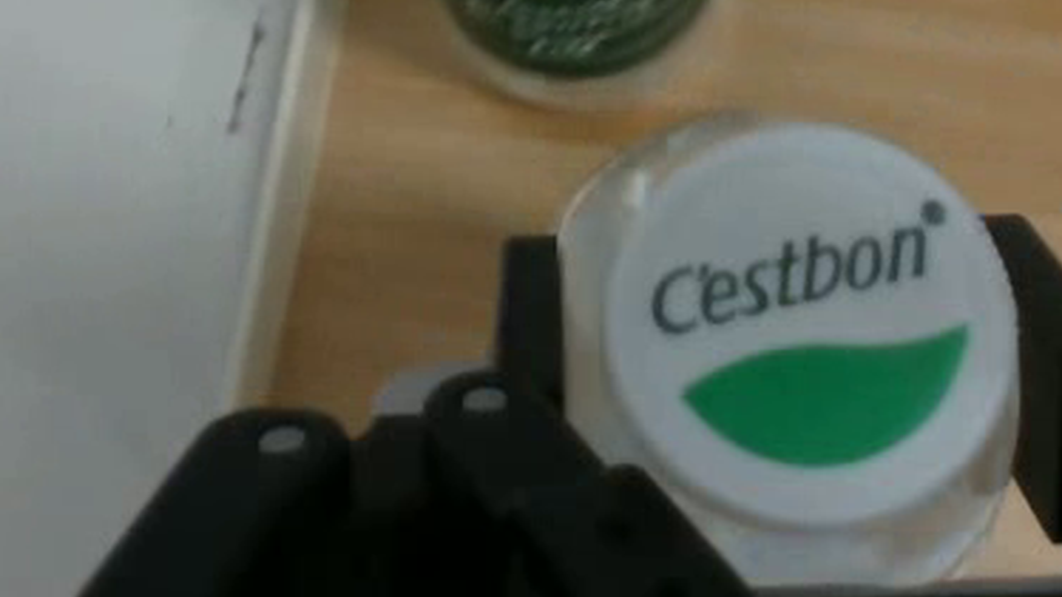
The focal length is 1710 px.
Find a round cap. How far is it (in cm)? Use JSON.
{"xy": [807, 319], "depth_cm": 16.8}
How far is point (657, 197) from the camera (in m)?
0.17
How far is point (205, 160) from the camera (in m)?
0.40
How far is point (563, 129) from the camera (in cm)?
38.7
